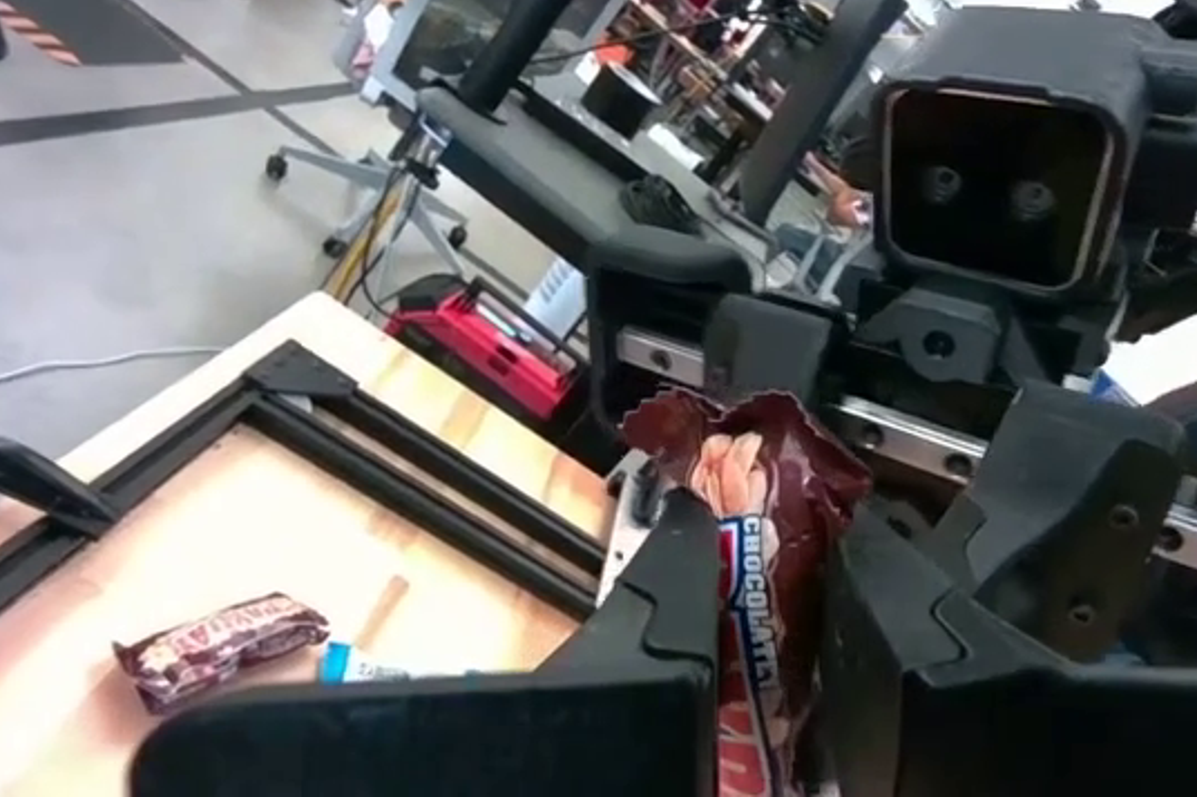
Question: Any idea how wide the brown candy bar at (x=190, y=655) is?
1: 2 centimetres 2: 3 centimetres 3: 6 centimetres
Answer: 2

